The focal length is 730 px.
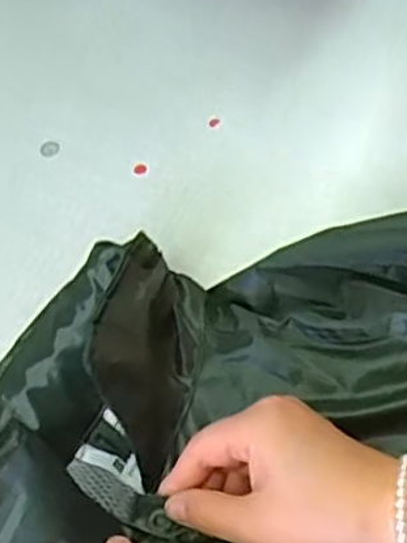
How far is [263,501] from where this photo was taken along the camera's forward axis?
0.317 m

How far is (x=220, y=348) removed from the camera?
403 millimetres

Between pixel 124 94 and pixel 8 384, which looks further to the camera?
pixel 124 94

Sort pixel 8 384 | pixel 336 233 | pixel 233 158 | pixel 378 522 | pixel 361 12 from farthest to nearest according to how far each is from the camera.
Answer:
pixel 361 12 > pixel 233 158 > pixel 336 233 > pixel 8 384 > pixel 378 522

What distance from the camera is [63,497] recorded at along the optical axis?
1.130 ft

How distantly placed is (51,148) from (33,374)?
20.3cm

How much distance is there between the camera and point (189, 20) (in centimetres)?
59.7

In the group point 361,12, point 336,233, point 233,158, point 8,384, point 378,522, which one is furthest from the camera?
point 361,12

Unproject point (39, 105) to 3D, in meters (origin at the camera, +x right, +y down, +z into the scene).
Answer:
(-0.121, -0.124, 0.561)

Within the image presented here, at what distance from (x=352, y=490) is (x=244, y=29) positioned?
0.403m

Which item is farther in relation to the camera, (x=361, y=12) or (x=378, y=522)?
(x=361, y=12)

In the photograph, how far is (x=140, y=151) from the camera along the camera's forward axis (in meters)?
0.526

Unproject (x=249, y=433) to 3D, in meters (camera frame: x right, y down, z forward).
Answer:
(0.021, 0.073, 0.330)

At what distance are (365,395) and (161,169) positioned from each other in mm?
224

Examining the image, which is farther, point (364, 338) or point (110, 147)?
point (110, 147)

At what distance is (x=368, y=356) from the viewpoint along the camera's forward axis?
1.265 feet

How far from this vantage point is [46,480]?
33.9 centimetres

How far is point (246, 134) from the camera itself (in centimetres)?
52.9

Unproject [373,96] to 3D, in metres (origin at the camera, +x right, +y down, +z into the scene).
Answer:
(0.125, -0.128, 0.532)

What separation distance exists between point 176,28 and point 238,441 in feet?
1.245

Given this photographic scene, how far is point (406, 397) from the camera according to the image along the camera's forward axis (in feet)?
1.213

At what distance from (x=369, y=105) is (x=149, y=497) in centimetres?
31.9

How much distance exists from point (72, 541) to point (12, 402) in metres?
0.081
